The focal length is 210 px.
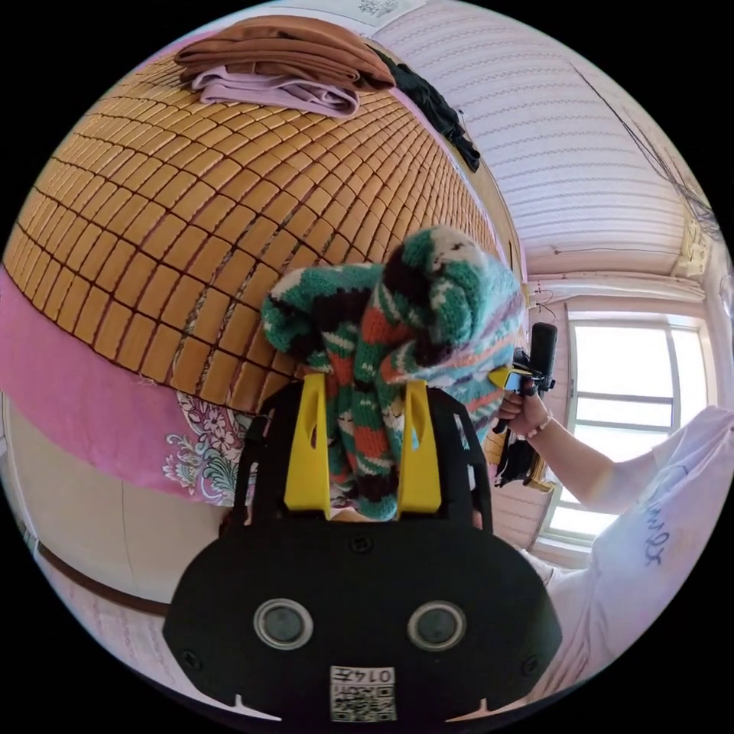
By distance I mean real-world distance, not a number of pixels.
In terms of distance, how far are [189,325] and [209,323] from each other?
16 millimetres

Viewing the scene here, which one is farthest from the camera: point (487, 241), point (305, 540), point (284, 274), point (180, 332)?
point (487, 241)

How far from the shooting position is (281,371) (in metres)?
0.175

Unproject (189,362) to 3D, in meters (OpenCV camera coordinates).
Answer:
(-0.133, -0.008, 0.124)

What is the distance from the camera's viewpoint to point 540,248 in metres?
1.478

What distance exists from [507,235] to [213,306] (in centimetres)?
151.3

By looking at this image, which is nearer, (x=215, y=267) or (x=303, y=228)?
(x=215, y=267)

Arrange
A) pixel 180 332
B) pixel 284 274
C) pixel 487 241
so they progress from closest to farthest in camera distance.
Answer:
pixel 180 332
pixel 284 274
pixel 487 241

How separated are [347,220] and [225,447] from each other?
0.264m

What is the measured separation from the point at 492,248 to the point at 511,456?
0.935 meters

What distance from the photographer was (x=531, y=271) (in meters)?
1.732

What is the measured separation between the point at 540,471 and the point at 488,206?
123.4 cm

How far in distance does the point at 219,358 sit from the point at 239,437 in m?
0.067

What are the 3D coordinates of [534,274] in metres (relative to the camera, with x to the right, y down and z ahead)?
(1.720, -1.043, 1.728)

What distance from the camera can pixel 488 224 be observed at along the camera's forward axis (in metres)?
0.687

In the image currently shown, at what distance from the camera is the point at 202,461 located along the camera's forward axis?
0.133m

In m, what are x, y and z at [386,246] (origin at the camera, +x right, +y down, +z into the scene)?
(0.021, -0.171, 0.259)

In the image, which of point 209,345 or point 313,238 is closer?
point 209,345

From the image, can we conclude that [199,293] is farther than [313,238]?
No

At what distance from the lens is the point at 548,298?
1717 millimetres

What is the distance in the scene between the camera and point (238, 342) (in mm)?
149

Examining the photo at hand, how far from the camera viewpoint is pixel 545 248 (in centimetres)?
144.2

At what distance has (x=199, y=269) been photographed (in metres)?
0.121
